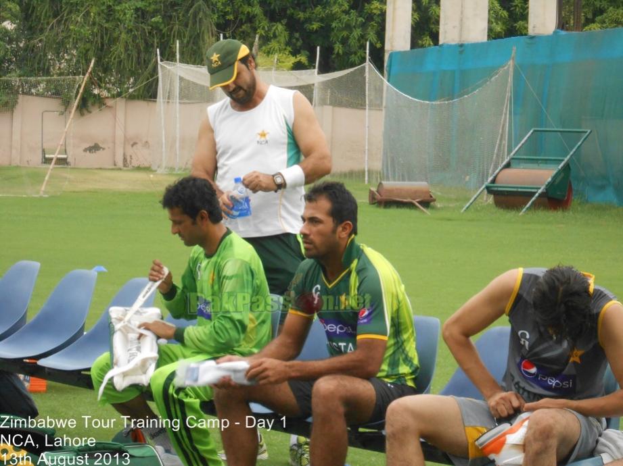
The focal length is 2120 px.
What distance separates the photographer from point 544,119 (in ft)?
135

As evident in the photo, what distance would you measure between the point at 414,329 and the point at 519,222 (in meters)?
25.1

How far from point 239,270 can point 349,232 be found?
66cm

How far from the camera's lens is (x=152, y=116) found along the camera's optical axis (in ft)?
214

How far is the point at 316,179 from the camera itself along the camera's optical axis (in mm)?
11586

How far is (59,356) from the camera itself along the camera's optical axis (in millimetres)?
11953

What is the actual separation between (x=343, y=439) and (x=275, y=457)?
2636 mm

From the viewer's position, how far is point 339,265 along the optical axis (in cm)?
933

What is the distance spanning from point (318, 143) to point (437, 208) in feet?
94.5

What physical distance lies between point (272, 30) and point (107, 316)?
202ft

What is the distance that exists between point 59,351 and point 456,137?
31.0 meters

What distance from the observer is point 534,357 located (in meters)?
8.28

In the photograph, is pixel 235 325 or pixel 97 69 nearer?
pixel 235 325

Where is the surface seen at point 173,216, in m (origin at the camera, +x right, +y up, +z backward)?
(-0.66, 0.08, -10.07)

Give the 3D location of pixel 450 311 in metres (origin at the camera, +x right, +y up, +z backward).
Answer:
(1.21, -0.68, -18.36)

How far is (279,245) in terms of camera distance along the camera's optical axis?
1134 centimetres

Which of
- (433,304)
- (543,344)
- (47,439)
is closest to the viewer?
(543,344)

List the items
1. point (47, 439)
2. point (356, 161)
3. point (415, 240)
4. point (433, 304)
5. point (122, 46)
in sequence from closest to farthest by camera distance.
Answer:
point (47, 439), point (433, 304), point (415, 240), point (356, 161), point (122, 46)

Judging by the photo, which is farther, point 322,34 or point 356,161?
point 322,34

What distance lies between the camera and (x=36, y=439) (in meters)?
9.84

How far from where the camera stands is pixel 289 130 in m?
11.4

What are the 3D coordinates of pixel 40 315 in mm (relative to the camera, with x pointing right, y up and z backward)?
(-1668, -507, -13055)

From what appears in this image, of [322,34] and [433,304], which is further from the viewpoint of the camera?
[322,34]
